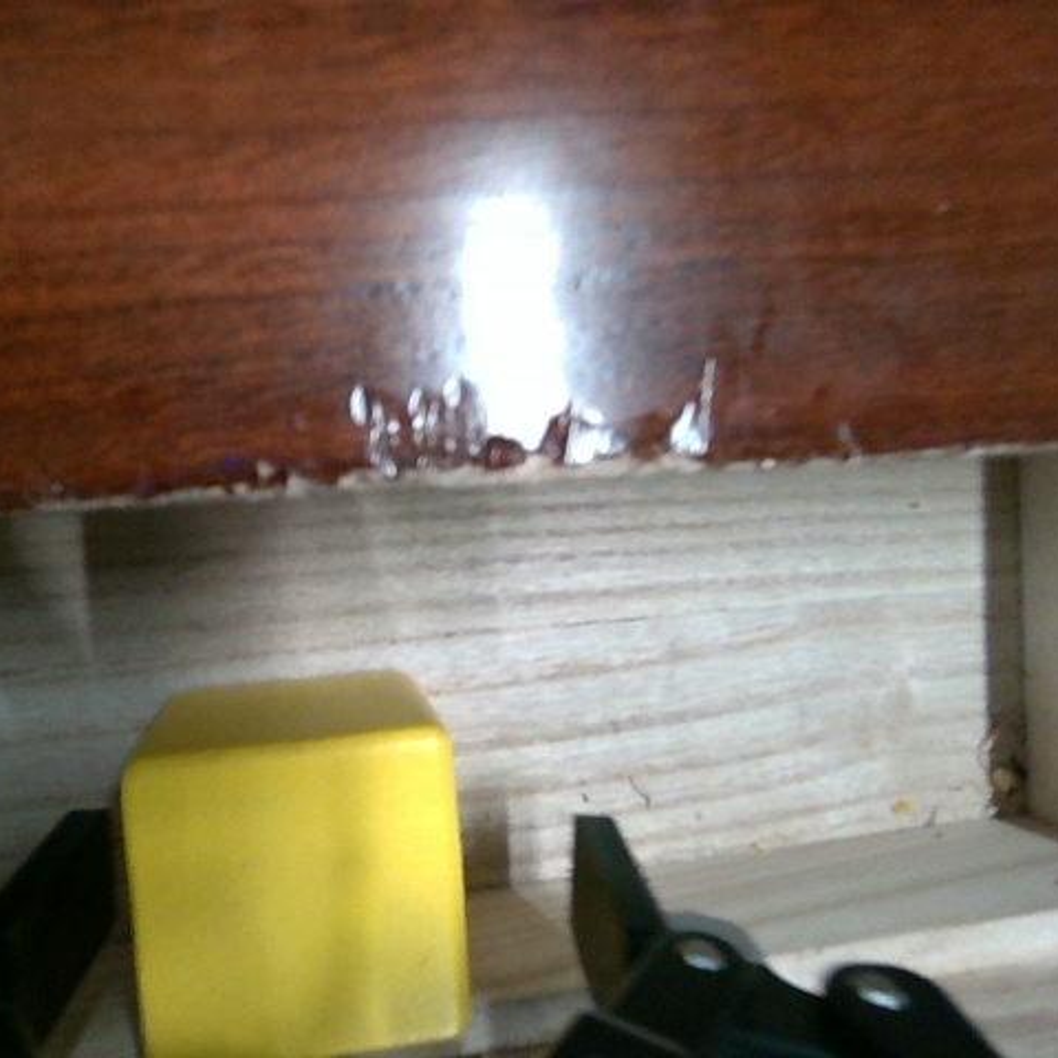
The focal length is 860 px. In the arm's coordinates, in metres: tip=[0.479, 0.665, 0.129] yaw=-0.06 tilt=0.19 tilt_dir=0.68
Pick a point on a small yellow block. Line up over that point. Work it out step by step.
Small yellow block: pixel (294, 862)
Going straight down, the gripper lands at: (350, 842)
Gap right in the picture ~ -0.011 m
Gap up in the picture ~ 0.012 m (as if seen from straight overhead; perspective puts the point's pixel below the landing spot)
Picture right, in the arm's axes = (cos(yaw), sin(yaw)) = (cos(-0.06), sin(-0.06)) = (0.998, -0.060)
Picture up, in the arm's axes = (-sin(yaw), cos(yaw)) = (0.060, 0.998)
Move = gap right * picture right + gap up * picture up = -0.011 * (0.998, -0.060) + 0.012 * (0.060, 0.998) = (-0.010, 0.013) m
Target = tip + move = (0.479, 0.665) + (-0.010, 0.013) = (0.469, 0.678) m
Length of the move = sqrt((-0.010)**2 + 0.013**2) = 0.016 m
Already lined up (within 0.02 m)? 0.016 < 0.02, so yes
